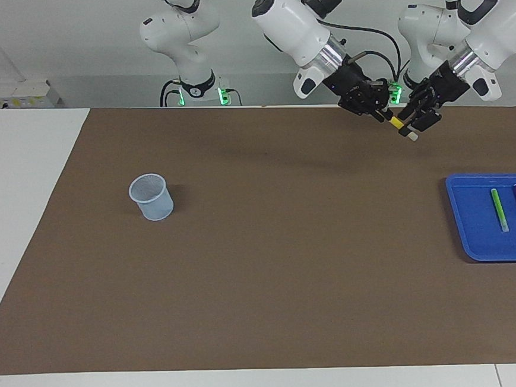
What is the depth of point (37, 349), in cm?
79.7
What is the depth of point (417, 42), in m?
1.176
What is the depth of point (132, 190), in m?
0.952
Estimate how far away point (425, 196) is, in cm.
104.3
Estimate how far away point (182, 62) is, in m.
1.190
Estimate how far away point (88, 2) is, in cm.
155.1
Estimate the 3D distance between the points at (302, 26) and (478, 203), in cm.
70.7
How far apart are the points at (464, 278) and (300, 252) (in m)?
0.412
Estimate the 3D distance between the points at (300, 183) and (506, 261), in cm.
57.8
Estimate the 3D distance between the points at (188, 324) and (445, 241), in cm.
66.8
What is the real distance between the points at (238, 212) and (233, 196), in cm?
5.7
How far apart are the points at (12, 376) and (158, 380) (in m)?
0.306
